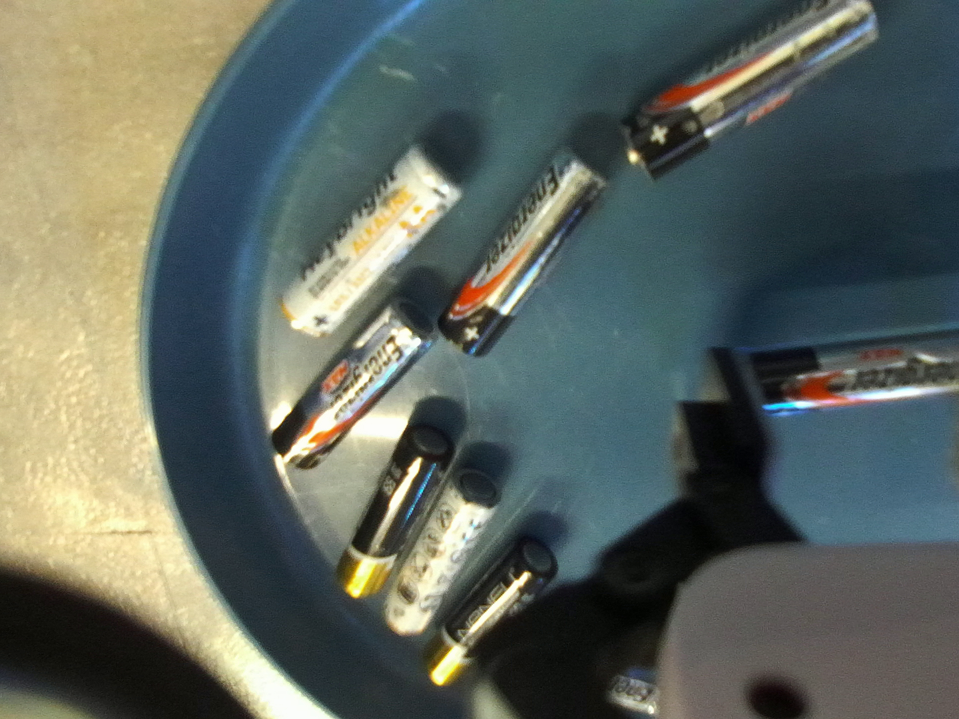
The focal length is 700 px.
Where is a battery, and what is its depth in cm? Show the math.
Position in the image: (881, 370)
Edges: (874, 339), (881, 400)
Span in pixels = √((881 − 874)² + (400 − 339)²) = 61 px
Physical span ≈ 1.3 cm
Distance = focal length × physical span / span in pixels = 700 × 1.3 / 61 = 14.9 cm
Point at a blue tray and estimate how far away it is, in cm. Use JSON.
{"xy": [198, 305], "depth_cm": 15.7}
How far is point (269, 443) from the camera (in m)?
0.182
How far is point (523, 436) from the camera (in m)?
0.182
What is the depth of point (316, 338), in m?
0.173
